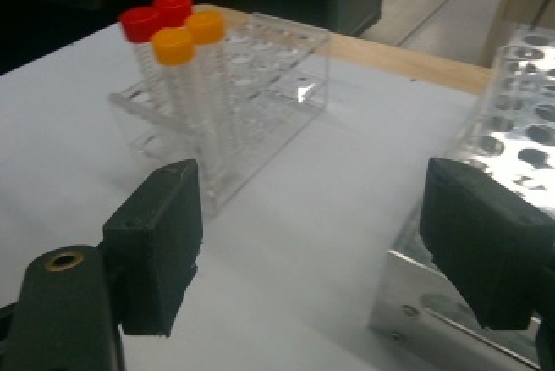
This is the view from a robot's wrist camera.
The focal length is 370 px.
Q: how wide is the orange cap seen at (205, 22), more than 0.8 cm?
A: Yes
